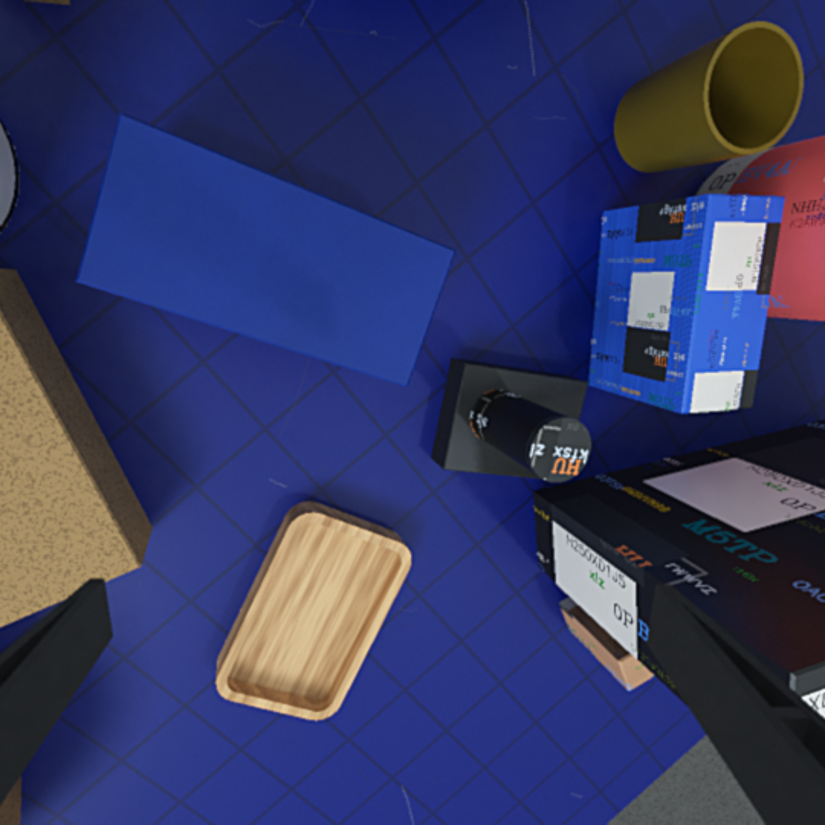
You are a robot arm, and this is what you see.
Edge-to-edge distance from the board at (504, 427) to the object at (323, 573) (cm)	3.9 cm
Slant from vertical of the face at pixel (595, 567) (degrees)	0°
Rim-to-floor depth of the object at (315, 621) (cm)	0.9 cm
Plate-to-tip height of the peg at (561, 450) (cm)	5.2 cm
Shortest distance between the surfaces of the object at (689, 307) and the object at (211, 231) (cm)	9.3 cm
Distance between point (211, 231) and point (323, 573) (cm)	16.0 cm
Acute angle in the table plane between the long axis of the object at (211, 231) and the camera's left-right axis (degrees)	21°
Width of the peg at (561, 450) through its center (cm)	2.4 cm
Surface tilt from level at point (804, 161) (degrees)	90°
